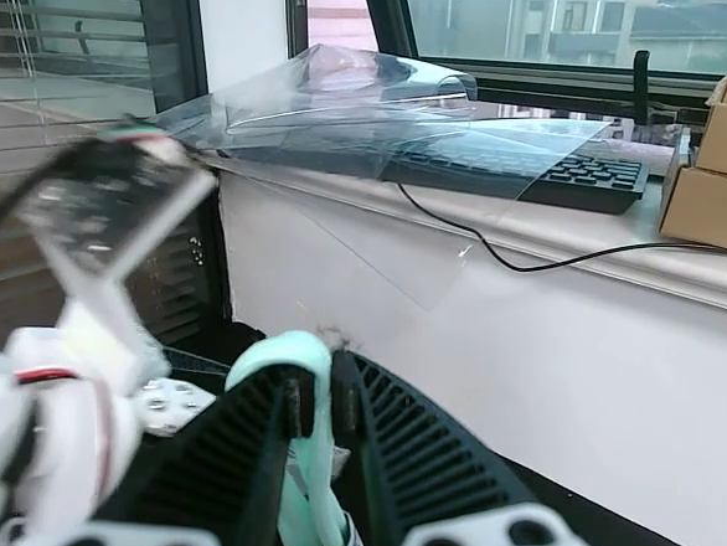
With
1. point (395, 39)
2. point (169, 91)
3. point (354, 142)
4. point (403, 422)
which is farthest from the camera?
point (395, 39)

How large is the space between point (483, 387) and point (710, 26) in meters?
0.508

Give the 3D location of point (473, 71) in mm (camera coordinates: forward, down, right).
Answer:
(841, -302, 165)

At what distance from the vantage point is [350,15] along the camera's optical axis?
835 mm

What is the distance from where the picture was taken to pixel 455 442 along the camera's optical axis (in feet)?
0.332

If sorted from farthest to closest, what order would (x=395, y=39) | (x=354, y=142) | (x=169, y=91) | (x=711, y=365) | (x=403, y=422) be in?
(x=395, y=39)
(x=169, y=91)
(x=354, y=142)
(x=711, y=365)
(x=403, y=422)

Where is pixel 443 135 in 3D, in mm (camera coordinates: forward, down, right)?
(532, -130, 76)

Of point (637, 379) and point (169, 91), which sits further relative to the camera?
point (169, 91)

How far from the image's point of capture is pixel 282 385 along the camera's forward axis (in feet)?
0.401

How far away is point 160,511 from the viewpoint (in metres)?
0.085

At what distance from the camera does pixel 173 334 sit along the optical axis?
78.1cm

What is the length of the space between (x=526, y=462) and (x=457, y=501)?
0.517m

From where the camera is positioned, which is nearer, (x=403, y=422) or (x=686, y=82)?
(x=403, y=422)

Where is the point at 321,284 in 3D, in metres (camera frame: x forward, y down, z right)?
(0.661, 0.014, -0.049)

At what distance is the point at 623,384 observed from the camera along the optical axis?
451mm

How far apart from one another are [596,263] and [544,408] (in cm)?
17.2

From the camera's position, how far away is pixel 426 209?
47.1 cm

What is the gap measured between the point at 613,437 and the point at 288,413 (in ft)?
1.444

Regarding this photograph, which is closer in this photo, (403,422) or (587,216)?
(403,422)

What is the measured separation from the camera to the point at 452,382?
0.582 meters

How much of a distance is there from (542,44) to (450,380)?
0.496 metres

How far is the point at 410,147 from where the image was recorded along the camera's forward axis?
51.4 centimetres

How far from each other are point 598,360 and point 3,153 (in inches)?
23.47
